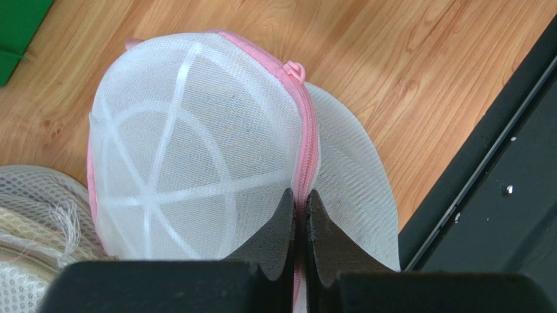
am i right that the spot at pixel (233, 140) is further from camera than the spot at pixel (20, 25)
=> No
Is the spot at pixel (337, 19) nearer to the point the photo was taken from than the laundry bag at pixel (192, 150)?
=> No
What's the spatial distance between the spot at pixel (490, 30) and the laundry bag at pixel (192, 150)?
=> 23.3 centimetres
